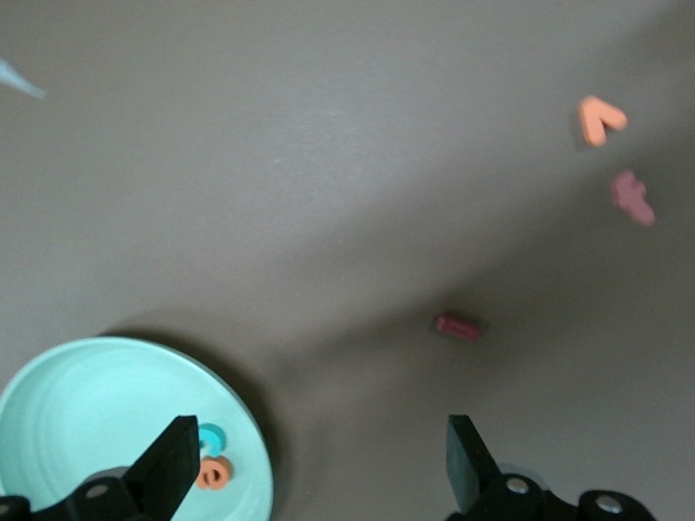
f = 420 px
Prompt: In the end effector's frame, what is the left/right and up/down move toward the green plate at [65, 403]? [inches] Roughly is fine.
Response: left by 8 inches, down by 2 inches

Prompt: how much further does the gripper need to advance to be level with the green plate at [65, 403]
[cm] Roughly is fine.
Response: about 13 centimetres

